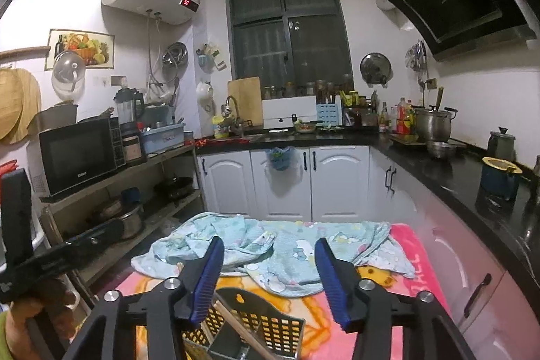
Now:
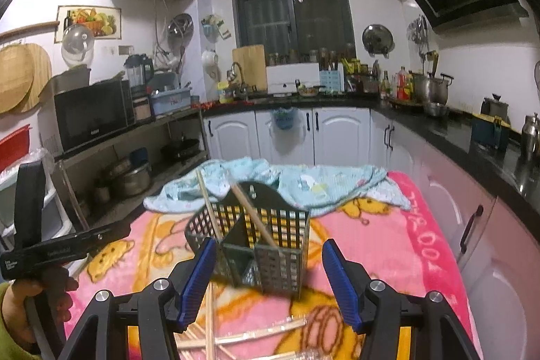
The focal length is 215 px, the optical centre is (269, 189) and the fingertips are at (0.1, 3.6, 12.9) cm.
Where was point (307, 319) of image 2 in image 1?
out of view
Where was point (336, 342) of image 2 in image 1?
out of view
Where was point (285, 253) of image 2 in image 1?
[278, 358]
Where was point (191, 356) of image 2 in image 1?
out of view
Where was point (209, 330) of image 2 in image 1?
out of view
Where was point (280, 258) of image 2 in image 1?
out of view
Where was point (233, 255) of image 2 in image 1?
[221, 358]
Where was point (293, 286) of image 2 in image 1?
out of view
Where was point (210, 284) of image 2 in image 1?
out of view
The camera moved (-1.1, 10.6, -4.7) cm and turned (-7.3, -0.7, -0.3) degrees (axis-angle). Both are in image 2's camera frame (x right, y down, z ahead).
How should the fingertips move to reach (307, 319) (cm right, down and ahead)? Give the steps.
Same point in image 1: out of view, so can't triangulate
Depth: about 26.2 cm
Right of the camera: about 5.4 cm
Down from the camera: about 18.5 cm
Offset = (right, down, depth) - fingertips = (5.4, 18.5, 26.2) - (0.1, 3.6, 12.9) = (5.3, 14.9, 13.3) cm
Between the fingers? no
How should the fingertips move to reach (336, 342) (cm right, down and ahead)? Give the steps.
Same point in image 1: out of view, so can't triangulate
Depth: about 22.0 cm
Right of the camera: about 9.0 cm
Down from the camera: about 20.3 cm
Offset = (right, down, depth) - fingertips = (9.0, 20.3, 22.0) - (0.1, 3.6, 12.9) = (8.9, 16.7, 9.1) cm
Between the fingers? no
